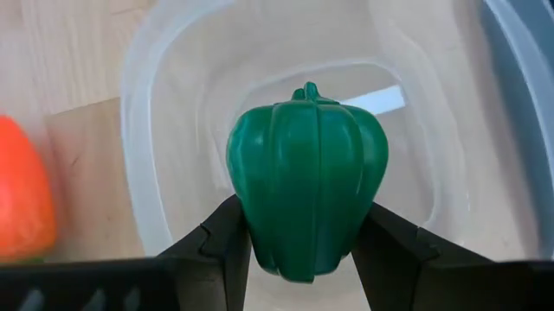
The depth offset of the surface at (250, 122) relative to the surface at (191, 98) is -6.7 cm.
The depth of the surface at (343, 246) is 8.7 cm.
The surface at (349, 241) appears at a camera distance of 8.7 cm.
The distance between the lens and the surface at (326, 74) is 15.2 cm.
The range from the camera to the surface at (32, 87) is 15.3 cm.
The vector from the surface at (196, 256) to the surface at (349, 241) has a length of 4.8 cm.
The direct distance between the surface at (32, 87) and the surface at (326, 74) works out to 16.2 cm.
